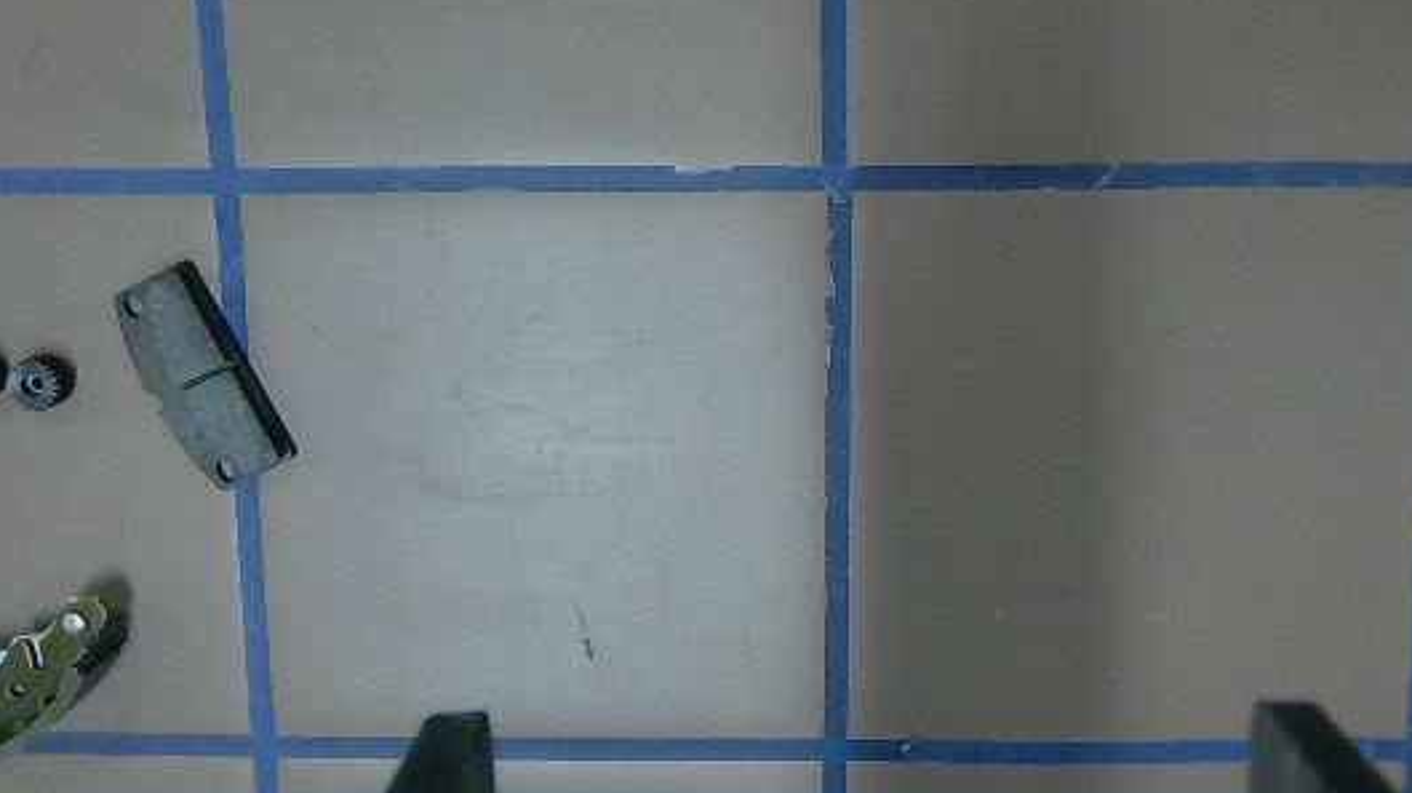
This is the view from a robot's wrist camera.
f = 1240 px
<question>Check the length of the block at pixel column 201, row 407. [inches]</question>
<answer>It's about 3.5in long.</answer>
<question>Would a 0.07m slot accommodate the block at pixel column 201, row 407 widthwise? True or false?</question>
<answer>True</answer>
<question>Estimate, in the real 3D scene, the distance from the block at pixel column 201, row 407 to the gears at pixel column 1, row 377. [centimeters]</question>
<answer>Around 8.6cm.</answer>
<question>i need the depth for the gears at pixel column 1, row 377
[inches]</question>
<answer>The gears at pixel column 1, row 377 sits about 19.6in away.</answer>
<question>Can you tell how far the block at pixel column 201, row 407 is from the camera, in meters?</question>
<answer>The depth is 0.491m.</answer>
